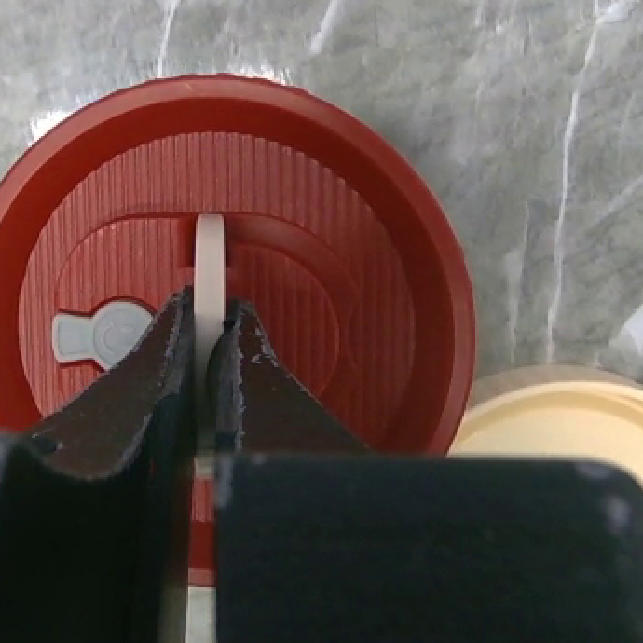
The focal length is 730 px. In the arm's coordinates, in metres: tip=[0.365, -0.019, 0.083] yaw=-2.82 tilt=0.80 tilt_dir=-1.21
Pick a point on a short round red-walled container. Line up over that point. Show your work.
Short round red-walled container: at (345, 254)
Where the gripper would land: (237, 265)
Offset right in the picture: about 0.028 m
Offset up in the picture: about 0.011 m
Picture right, in the arm's axes = (cos(yaw), sin(yaw)) = (cos(-2.82), sin(-2.82)) = (-0.949, -0.316)
Picture up, in the arm's axes = (-sin(yaw), cos(yaw)) = (0.316, -0.949)
Move = offset right * picture right + offset up * picture up = 0.028 * (-0.949, -0.316) + 0.011 * (0.316, -0.949) = (-0.023, -0.019) m
New position = tip + move = (0.365, -0.019) + (-0.023, -0.019) = (0.342, -0.038) m
Length of the move = sqrt((-0.023)^2 + (-0.019)^2) = 0.030 m
Lined up already (within 0.02 m)? 0.030 >= 0.02, so no
